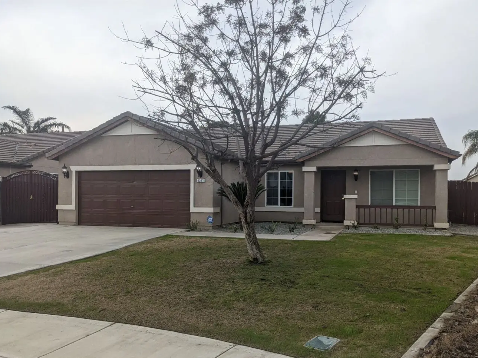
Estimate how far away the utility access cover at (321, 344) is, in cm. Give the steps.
Opposite edges: (304, 346), (339, 340)
True size ≈ 40.8 cm
Size in pixels = √((339 - 304)² + (346 - 340)²) = 36 px
Focal length ≈ 430 px
Distance = focal length · true size / size in pixels = 430 · 40.8 / 36 = 487.3 cm
